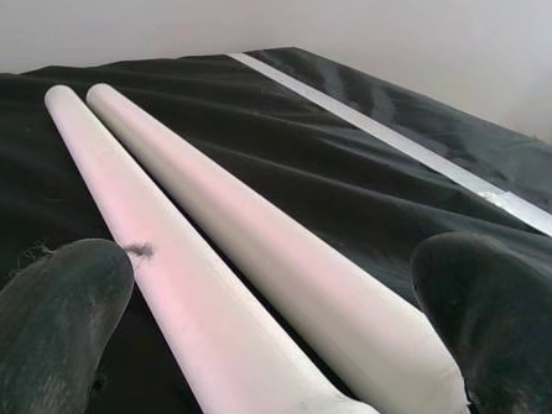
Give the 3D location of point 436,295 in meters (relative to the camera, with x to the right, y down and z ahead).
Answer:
(0.029, 0.016, 0.094)

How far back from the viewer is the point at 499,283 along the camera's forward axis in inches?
3.16

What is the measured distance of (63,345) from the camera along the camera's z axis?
0.067 meters

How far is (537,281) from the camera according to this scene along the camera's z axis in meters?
0.076

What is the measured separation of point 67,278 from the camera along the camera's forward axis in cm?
7.3

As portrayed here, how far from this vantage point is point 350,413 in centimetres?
11.9

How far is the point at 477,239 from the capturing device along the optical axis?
91mm

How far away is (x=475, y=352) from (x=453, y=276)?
1.4cm

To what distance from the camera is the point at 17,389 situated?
57mm

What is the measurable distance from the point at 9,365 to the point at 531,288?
0.072m

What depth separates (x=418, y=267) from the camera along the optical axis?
10.0 centimetres

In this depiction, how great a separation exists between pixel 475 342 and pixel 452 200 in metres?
0.246

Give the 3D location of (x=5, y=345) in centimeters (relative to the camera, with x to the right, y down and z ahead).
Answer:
(-3.3, 1.7, 5.8)

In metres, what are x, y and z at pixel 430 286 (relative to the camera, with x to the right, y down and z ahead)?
(0.029, 0.015, 0.096)

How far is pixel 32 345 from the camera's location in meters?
0.061
